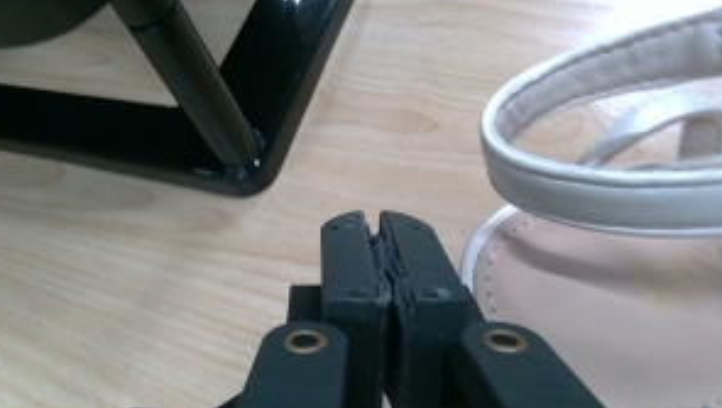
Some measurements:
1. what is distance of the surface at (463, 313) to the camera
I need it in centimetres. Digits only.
8.0
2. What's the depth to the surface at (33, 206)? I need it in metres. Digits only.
0.215
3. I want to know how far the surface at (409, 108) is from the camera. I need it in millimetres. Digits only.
205
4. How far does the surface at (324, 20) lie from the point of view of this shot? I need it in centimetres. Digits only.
22.2
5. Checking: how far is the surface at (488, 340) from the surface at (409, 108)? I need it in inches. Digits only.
5.6
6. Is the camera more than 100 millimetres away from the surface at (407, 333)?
No.
